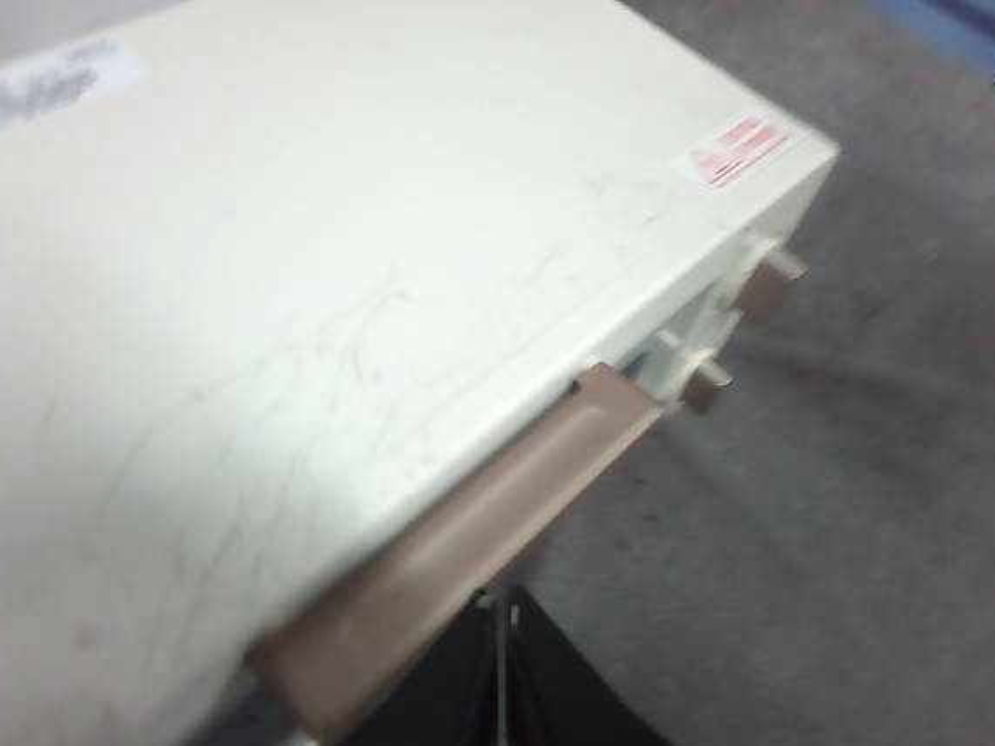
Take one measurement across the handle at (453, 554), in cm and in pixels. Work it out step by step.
Physical size ≈ 13.3 cm
Edge pixels: (286, 698), (642, 393)
Apparent size = sqrt((642 - 286)^2 + (698 - 393)^2) = 469 px
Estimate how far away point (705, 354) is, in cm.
38.9
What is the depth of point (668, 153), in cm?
29.2
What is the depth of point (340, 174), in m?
0.261
